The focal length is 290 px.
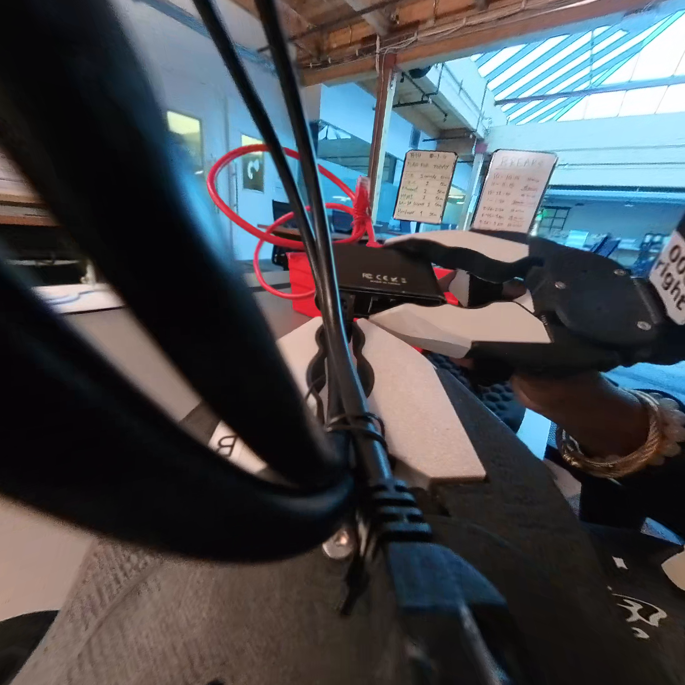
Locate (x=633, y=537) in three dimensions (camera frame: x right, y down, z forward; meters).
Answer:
(0.203, 0.137, 0.201)

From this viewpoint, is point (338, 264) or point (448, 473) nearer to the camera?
point (448, 473)

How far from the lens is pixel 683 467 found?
18.4 centimetres

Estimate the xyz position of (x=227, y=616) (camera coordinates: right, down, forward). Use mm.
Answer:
(-17, 39, 41)

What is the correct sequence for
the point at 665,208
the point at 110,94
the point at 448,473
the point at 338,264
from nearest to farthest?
the point at 110,94, the point at 448,473, the point at 338,264, the point at 665,208

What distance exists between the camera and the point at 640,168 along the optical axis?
441.9cm

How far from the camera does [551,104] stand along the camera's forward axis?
4906 millimetres

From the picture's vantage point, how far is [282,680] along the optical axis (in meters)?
0.036

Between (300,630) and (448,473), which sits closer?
(300,630)

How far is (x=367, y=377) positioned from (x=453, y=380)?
0.088 ft

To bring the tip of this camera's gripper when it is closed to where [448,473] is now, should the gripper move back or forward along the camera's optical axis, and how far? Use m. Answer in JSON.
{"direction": "back", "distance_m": 0.080}

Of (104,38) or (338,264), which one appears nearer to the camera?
(104,38)

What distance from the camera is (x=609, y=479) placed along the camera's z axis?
242mm

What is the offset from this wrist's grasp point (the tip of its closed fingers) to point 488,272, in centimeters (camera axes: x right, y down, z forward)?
(9.4, -3.6, 4.1)

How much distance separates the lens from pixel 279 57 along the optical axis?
87mm

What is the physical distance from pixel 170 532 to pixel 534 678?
5.0 centimetres

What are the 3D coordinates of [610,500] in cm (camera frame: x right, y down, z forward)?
(23.1, 13.6, 24.7)

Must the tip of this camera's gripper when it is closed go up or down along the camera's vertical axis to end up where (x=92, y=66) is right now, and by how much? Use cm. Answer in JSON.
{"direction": "up", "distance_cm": 1.8}

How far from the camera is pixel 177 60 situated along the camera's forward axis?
12.142ft

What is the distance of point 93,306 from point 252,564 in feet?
1.782

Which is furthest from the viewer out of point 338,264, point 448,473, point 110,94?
point 338,264

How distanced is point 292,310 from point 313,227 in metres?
0.456

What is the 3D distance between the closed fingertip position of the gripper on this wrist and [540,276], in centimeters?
12.6

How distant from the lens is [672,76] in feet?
12.750

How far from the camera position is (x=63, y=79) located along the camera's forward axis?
2.8 centimetres

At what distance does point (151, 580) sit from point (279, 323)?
0.438 meters

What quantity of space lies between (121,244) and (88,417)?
1.9 centimetres
